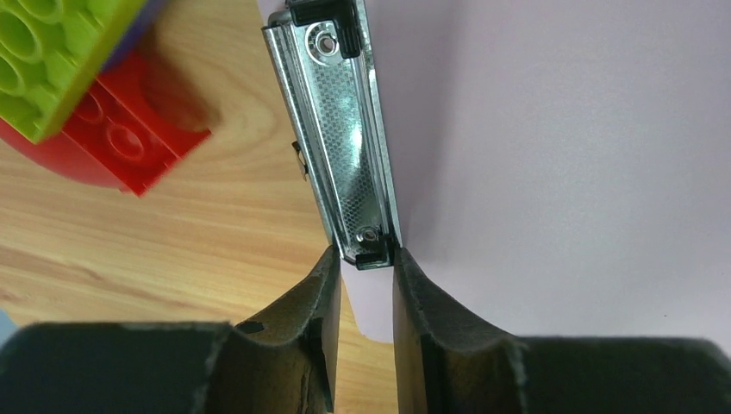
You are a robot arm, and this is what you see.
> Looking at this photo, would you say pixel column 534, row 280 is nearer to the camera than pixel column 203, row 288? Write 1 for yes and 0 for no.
1
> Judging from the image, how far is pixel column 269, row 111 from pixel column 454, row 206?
0.073 m.
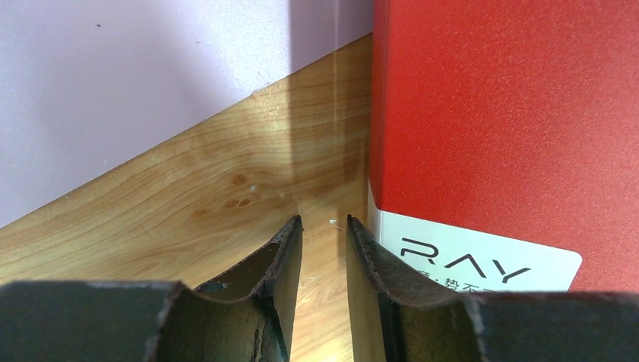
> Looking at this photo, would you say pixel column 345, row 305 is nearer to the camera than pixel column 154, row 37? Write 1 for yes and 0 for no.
0
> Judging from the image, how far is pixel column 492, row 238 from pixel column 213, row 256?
0.106 m.
